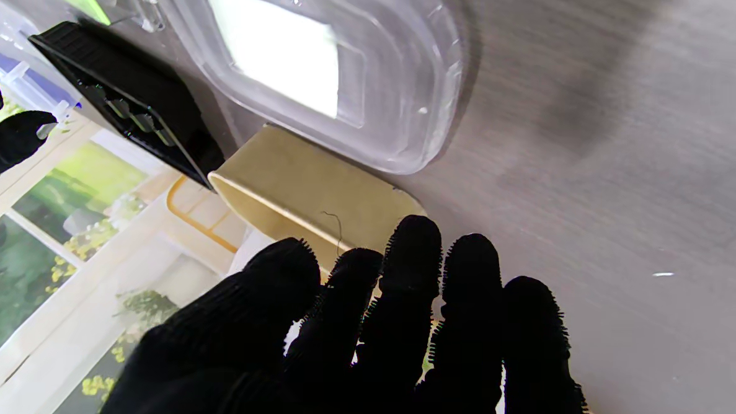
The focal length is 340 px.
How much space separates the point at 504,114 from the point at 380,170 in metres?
0.091

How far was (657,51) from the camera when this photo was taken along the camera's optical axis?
3.79 inches

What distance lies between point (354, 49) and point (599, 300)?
0.702 ft

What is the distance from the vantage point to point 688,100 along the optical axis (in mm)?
102

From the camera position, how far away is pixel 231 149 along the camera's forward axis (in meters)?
0.357

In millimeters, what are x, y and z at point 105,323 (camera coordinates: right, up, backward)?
(-360, -160, -440)

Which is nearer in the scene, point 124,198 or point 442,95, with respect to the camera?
point 442,95

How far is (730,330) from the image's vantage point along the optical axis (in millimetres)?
175

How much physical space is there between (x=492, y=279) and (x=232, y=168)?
19.5 centimetres

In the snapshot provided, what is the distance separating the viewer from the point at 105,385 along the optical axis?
0.401m

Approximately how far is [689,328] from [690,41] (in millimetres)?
181

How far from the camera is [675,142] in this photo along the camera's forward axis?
0.372 ft

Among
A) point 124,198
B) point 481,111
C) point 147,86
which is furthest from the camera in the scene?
point 124,198

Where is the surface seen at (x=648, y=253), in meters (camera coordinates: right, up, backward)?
(0.131, -0.022, -0.162)

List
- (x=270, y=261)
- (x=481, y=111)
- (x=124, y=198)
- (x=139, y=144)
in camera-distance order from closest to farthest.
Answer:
(x=270, y=261), (x=481, y=111), (x=139, y=144), (x=124, y=198)

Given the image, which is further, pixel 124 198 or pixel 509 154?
pixel 124 198

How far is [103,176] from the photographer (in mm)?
561

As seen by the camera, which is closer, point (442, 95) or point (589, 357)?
point (442, 95)

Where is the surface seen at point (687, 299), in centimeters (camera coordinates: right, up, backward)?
(16.1, -4.6, -17.3)

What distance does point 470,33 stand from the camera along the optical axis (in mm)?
120

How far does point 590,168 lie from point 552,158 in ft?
0.048

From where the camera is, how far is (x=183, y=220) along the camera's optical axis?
1.760 feet

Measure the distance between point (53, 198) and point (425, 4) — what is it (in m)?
0.687
